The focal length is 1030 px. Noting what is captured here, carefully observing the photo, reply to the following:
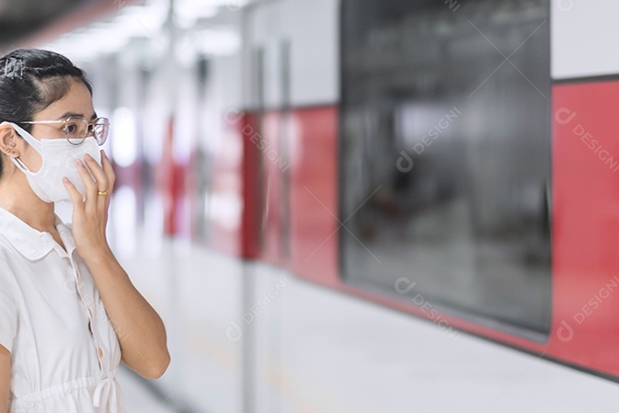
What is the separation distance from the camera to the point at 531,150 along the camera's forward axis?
2.79 m

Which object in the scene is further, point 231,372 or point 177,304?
point 177,304

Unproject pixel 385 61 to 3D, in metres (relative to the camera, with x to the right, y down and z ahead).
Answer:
(0.27, -0.52, 3.67)

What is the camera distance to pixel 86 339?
6.23 feet

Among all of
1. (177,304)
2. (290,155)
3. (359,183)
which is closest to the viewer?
(359,183)

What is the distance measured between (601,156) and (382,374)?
1.44m

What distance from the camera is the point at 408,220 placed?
11.5 ft

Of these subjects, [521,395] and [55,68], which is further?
[521,395]

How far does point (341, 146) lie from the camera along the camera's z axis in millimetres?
4022

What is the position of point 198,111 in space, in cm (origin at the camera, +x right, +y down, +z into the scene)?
(-64, -55, 602)

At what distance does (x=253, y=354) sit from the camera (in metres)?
5.01

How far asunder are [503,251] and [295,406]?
1.85 meters

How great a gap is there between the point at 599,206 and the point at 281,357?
7.87ft

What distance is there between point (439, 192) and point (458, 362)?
56 cm

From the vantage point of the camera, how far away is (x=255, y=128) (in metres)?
5.09

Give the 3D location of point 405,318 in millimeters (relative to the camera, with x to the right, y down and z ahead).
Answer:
(323, 379, 3468)

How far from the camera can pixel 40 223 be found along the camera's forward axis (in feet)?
6.44

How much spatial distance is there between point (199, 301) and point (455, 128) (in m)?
3.13

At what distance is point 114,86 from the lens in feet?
26.4

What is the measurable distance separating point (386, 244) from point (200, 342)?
2.53 m

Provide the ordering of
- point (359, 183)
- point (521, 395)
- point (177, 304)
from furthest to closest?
point (177, 304) > point (359, 183) > point (521, 395)

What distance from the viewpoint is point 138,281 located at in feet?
25.1

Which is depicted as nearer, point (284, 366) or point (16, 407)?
point (16, 407)
